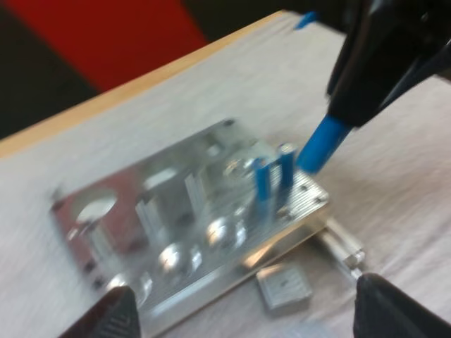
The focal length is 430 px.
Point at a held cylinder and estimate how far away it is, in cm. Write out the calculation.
Position in the image: (320, 144)
Opposite edges: (310, 137), (332, 153)
Span in the image = √((332 − 310)² + (153 − 137)²) = 27 px
Real span ≈ 1.6 cm
Distance from the camera = focal length × real span / span in the image = 430 × 1.6 / 27 = 25.5 cm
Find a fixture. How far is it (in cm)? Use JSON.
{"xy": [183, 211], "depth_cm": 44.1}
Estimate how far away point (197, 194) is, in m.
0.435
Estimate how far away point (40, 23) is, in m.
0.880
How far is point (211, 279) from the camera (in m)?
0.391
